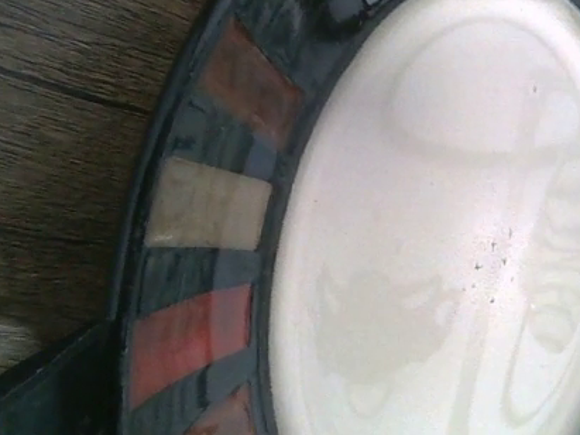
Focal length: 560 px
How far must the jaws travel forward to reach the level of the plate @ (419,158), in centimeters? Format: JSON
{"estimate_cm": 4.7}

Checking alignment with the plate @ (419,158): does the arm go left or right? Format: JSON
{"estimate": "right"}

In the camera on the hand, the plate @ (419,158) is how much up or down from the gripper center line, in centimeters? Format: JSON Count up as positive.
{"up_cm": 1.4}

